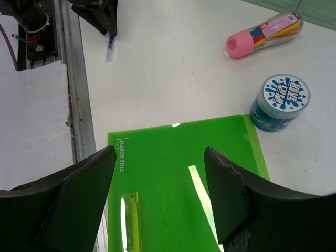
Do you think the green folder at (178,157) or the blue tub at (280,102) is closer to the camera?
blue tub

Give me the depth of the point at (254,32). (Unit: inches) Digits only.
14.2

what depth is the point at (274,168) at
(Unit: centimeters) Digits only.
31.0

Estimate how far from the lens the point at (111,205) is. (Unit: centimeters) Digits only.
31.8

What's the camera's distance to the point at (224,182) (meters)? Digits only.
0.102

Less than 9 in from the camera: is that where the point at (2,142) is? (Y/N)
N

